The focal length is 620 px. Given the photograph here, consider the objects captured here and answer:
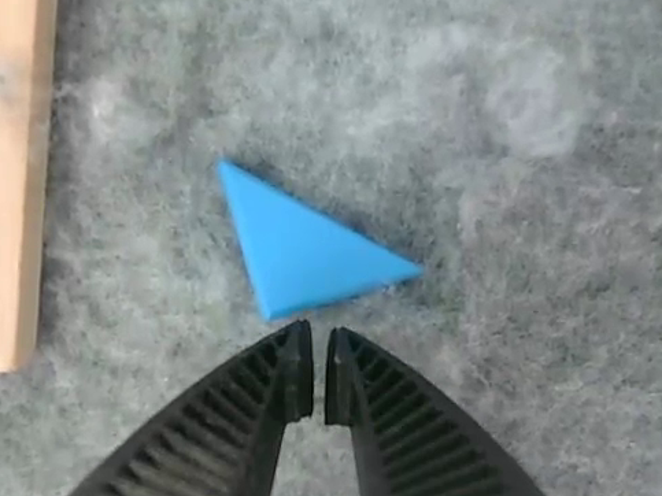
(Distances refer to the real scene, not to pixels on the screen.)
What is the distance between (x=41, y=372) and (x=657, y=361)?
13.5 cm

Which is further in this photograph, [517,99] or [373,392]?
[517,99]

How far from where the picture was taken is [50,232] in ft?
0.436

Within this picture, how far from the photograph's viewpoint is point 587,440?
0.456 feet

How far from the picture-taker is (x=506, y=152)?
0.131 metres

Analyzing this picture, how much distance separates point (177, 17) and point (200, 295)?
0.190 ft

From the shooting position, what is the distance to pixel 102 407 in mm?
137

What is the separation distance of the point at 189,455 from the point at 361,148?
0.232 feet

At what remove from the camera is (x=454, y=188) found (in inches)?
5.21

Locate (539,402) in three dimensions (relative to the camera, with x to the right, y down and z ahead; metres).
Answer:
(0.047, 0.035, 0.138)

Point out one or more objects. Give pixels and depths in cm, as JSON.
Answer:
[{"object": "light blue triangle", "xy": [299, 252], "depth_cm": 12.5}]

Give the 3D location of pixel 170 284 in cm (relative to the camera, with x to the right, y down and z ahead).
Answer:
(-3.4, 0.8, 13.4)

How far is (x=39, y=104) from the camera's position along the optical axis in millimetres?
124

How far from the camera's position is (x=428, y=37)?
12.5 cm

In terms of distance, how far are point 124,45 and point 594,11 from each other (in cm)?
9.8

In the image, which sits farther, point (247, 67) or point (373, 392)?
point (247, 67)

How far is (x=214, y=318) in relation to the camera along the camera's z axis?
0.135 m
